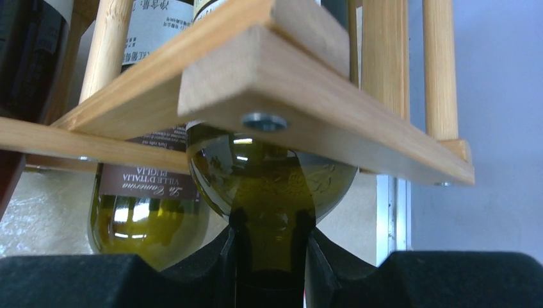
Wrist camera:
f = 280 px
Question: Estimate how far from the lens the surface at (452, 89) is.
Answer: 11.9 centimetres

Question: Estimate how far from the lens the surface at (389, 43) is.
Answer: 12.7 centimetres

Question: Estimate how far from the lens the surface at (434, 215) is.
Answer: 27.1 centimetres

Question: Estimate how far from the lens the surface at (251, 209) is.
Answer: 10.0 centimetres

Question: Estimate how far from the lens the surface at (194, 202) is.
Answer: 17.4 centimetres

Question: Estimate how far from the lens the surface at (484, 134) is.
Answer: 22.1 centimetres

